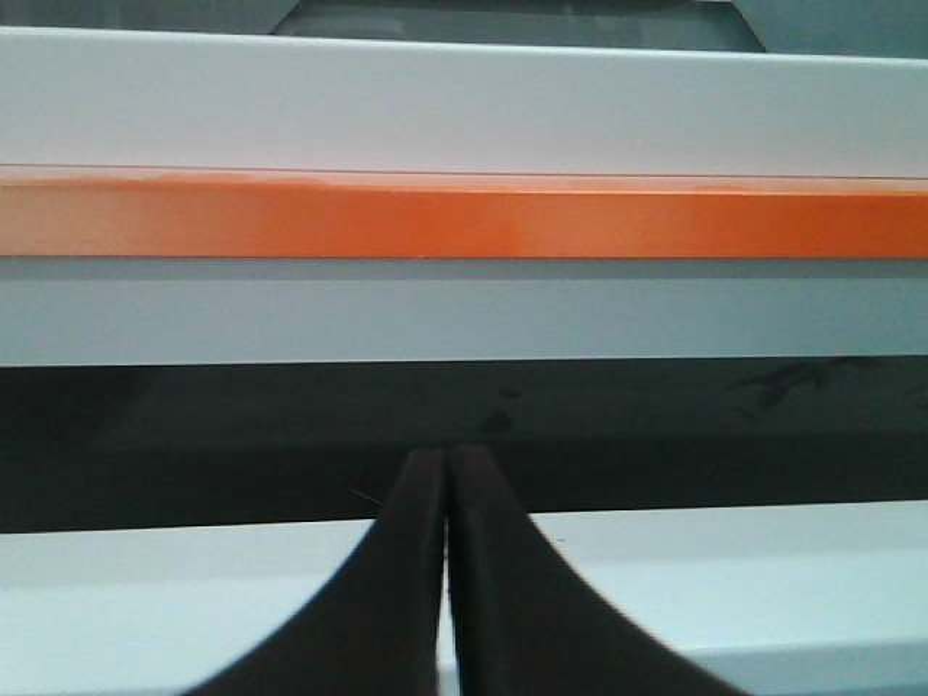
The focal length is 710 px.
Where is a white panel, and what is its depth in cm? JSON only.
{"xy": [464, 102], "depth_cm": 21.1}
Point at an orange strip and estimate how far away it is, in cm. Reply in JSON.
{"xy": [464, 219], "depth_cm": 20.1}
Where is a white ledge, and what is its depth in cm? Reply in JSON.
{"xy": [145, 593], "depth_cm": 22.7}
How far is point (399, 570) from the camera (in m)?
0.079
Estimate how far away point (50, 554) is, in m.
0.239
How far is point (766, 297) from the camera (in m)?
0.239
